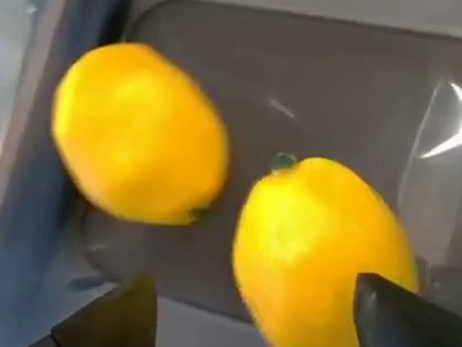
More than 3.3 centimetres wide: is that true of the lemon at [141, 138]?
yes
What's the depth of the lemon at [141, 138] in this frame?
14.5 centimetres or so.
